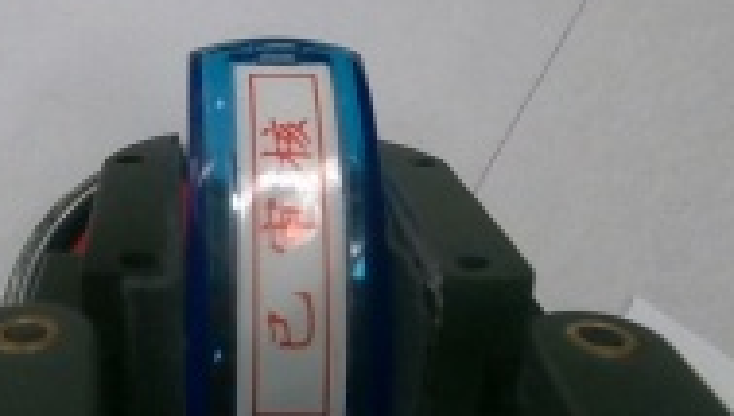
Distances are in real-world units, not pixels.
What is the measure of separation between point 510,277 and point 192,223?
3.7 cm

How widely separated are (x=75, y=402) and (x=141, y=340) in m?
0.02

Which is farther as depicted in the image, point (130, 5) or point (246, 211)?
point (130, 5)

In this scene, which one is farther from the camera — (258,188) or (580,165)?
(580,165)

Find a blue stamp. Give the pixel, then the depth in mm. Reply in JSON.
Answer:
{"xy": [281, 274], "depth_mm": 97}

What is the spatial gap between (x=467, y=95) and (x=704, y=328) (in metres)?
0.06

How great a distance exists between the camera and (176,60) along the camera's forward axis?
0.532 ft

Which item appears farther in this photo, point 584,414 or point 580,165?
point 580,165

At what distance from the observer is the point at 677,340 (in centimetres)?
16.6

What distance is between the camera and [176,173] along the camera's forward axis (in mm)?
105

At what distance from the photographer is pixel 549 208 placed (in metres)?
0.17

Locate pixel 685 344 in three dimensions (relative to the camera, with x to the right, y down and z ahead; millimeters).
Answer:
(57, 25, 166)

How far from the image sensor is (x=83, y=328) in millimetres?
76

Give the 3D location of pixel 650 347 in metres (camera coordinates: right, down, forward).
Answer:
(0.026, 0.013, 0.083)

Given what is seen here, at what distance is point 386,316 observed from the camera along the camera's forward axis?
0.10 meters

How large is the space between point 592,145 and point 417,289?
9.7 cm

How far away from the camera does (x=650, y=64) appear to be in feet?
0.62

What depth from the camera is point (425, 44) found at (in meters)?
0.18
